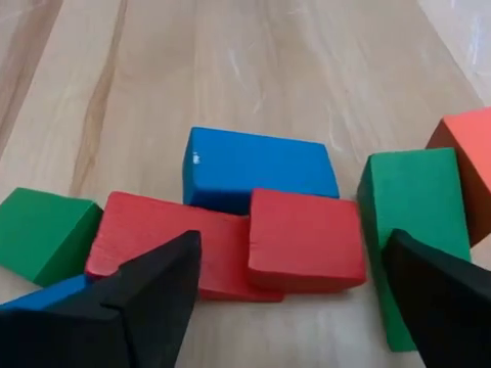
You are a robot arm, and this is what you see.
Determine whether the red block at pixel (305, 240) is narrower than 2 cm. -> Nope
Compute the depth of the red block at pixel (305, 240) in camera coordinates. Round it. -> 11 cm
